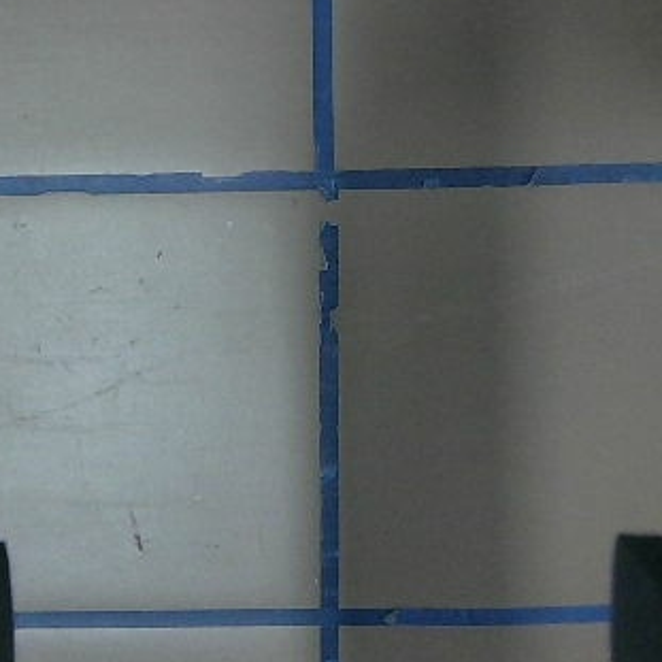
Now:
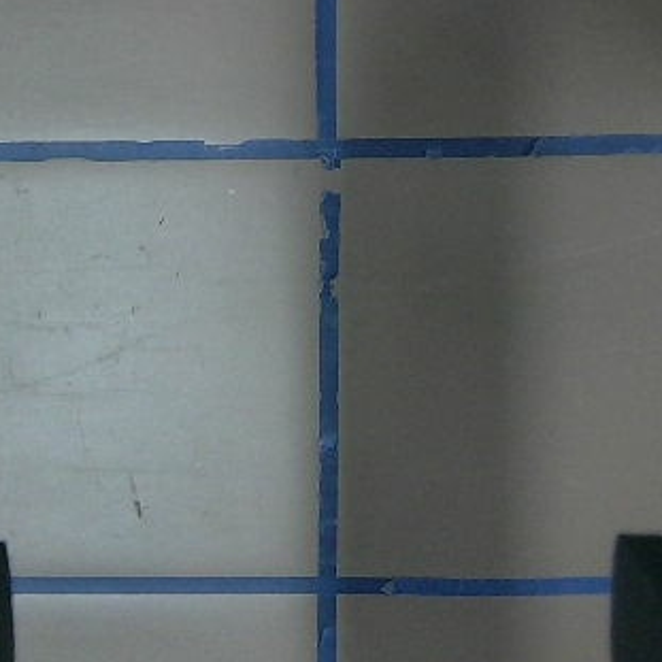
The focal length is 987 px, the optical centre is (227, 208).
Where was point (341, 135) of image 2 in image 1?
[339, 166]
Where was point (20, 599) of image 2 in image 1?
[20, 629]
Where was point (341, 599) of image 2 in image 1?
[344, 631]
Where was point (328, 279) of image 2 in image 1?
[328, 311]
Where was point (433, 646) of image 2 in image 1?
out of view
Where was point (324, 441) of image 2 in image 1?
[325, 473]
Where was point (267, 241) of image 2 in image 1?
[266, 274]
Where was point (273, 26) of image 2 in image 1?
[271, 59]
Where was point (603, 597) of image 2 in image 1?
[605, 623]
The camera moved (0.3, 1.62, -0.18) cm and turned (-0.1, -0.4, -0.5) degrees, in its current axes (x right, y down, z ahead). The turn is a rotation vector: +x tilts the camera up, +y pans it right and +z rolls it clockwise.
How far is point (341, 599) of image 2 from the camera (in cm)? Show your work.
Same point in image 1: (344, 631)
Lens distortion: small
Corrected for the turn = (344, 631) rotated by (0.1, 0.4, 0.5) degrees = (347, 630)
Shift in y = 630 - 599 = 31 px
Pixels from centre = 630 - 208 = 422 px
Depth = (focal length * move down - pixels from centre * move ahead) / shift = (987 * 1.62 - 422 * (-0.18)) / 31 = (1598.94 - (-75.96)) / 31 = 1674.9 / 31 = 54.0 cm
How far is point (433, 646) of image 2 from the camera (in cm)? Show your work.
Same point in image 1: out of view, so can't triangulate
Depth by eye ≈ 54.0 cm
